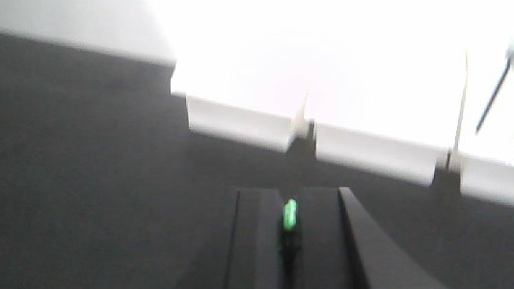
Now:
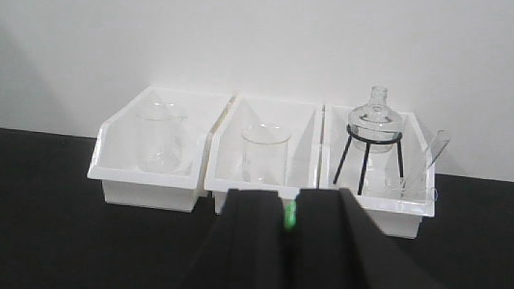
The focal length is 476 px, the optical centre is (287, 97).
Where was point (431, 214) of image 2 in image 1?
out of view
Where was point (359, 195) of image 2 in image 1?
out of view
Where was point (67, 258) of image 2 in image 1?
[138, 177]
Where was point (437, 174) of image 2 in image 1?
out of view
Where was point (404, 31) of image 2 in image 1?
out of view
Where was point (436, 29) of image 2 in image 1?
out of view
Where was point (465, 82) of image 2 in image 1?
out of view
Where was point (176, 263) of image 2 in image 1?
hidden
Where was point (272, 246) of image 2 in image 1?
on the gripper
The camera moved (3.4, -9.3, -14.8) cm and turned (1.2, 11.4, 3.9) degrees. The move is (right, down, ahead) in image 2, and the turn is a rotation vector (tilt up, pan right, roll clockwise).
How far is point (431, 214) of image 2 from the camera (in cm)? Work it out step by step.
In image 1: out of view, so can't triangulate
Depth by eye ~ 62.4 cm
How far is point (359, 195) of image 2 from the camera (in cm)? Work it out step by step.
In image 1: out of view, so can't triangulate
Depth by eye ~ 66.7 cm
